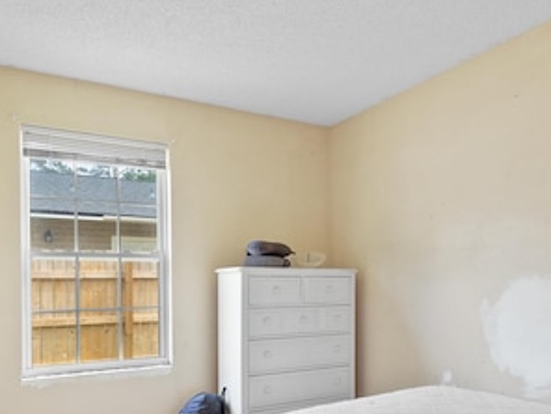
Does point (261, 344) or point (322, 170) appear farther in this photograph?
point (322, 170)

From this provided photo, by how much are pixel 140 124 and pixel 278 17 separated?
1.43m

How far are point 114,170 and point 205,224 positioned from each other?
0.71 metres

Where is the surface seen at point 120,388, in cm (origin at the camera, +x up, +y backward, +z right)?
(-122, -344, -103)

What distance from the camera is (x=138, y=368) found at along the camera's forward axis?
139 inches

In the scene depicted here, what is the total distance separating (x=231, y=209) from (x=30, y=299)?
4.81 feet

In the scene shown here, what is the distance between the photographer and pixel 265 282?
135 inches

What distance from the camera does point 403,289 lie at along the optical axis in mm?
3468

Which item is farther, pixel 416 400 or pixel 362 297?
pixel 362 297

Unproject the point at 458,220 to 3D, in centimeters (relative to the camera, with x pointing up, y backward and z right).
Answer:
(-9, -309, 111)

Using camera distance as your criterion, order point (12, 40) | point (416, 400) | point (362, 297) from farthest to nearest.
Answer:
point (362, 297), point (12, 40), point (416, 400)

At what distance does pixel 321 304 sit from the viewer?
3.60 m

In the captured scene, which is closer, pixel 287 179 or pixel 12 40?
pixel 12 40

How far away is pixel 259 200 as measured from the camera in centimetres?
407

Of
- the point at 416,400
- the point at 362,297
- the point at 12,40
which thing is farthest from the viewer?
the point at 362,297

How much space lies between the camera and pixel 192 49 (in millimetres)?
3058

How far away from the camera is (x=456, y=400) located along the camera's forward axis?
8.20 feet

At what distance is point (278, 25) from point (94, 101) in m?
1.47

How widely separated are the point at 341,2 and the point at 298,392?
2.37 meters

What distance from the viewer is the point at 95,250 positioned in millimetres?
3607

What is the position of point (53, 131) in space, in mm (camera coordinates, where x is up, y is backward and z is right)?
(453, -3488, -1391)

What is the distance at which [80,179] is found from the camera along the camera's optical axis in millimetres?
3615

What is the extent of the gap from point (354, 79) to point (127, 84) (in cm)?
148
